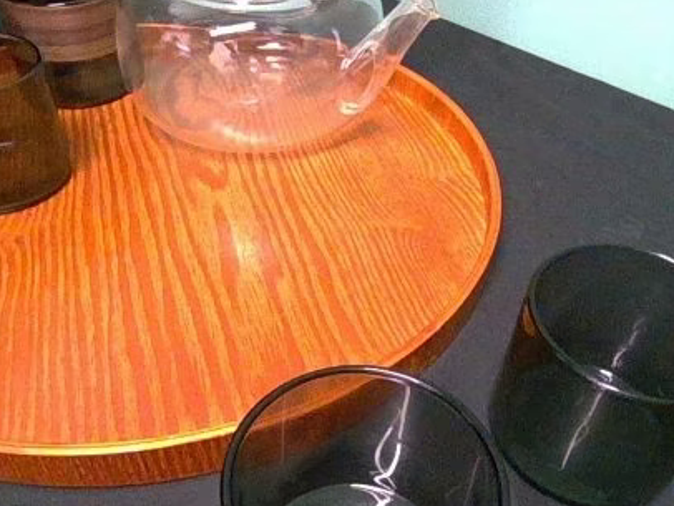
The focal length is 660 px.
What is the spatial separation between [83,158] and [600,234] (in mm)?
263

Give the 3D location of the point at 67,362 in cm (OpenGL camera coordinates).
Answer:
(-10.0, -4.1, -23.9)

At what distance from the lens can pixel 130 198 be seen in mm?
320

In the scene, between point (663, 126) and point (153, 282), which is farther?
point (663, 126)

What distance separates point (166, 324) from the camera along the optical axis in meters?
0.255

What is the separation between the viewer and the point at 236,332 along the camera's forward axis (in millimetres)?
253

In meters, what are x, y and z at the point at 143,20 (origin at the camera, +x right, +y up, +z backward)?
(-0.095, 0.113, -0.328)

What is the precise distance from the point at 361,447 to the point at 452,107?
239 mm

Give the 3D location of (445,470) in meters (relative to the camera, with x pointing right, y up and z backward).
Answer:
(0.030, -0.060, -0.177)

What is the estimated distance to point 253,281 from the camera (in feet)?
0.908

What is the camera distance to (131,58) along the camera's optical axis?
33.9cm

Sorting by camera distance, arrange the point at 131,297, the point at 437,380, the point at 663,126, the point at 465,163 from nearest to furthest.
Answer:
the point at 437,380 → the point at 131,297 → the point at 465,163 → the point at 663,126

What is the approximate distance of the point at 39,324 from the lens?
0.831ft

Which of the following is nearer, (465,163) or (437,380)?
(437,380)

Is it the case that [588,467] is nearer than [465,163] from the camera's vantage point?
Yes

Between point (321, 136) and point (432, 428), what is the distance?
0.202m

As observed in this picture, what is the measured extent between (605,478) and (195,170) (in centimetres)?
24.0

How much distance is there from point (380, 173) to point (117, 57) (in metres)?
0.165

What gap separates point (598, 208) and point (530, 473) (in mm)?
168

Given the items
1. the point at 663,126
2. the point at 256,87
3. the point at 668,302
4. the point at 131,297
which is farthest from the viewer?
the point at 663,126

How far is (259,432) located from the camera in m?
0.170

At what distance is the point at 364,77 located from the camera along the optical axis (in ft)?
1.067

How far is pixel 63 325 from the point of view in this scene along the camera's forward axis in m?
0.254
